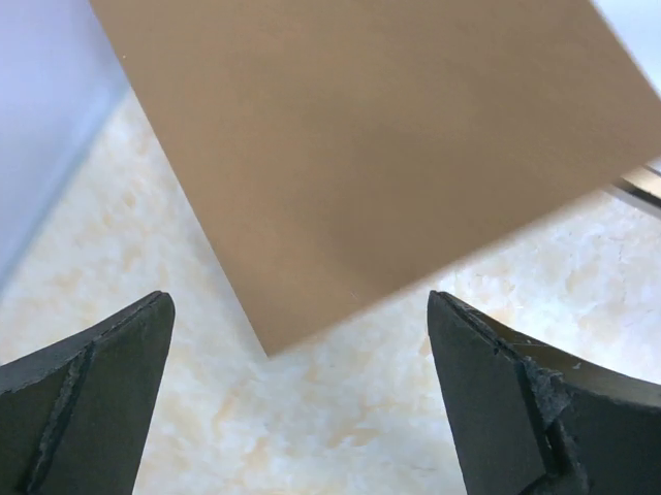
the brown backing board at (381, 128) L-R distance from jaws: 48 mm right
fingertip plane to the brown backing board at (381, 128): 142 mm
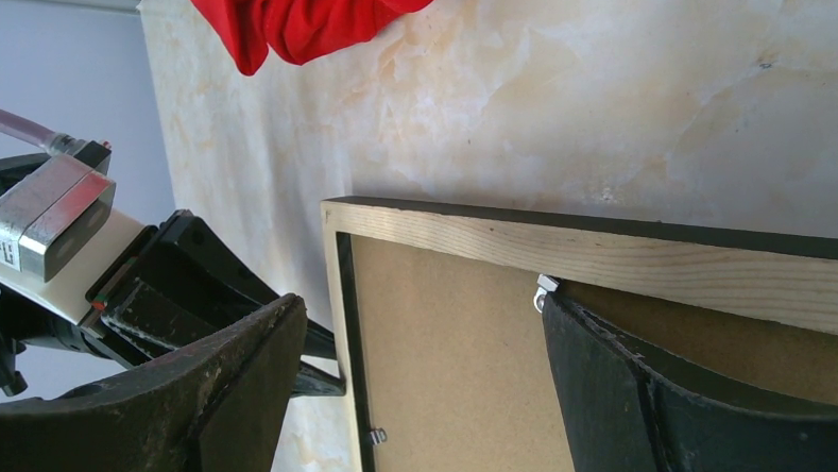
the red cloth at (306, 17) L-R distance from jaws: 50 mm left
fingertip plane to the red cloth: 114 mm
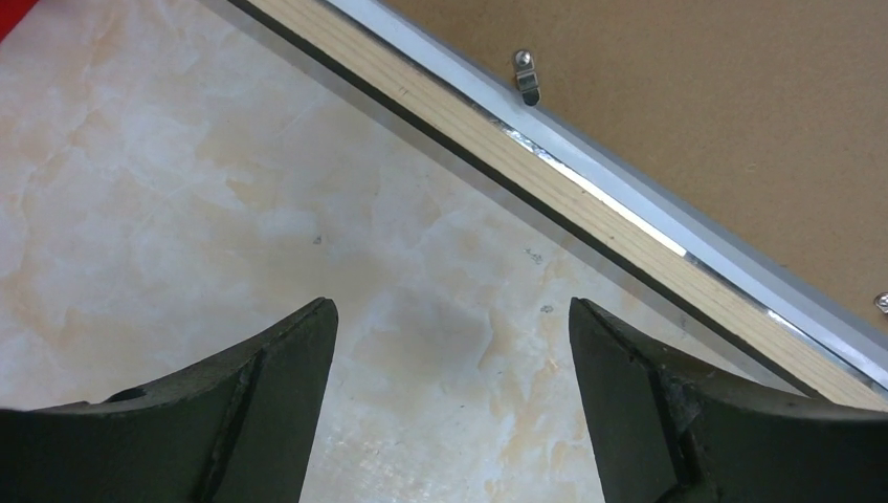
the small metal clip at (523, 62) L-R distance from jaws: 31 mm right
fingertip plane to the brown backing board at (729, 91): 114 mm
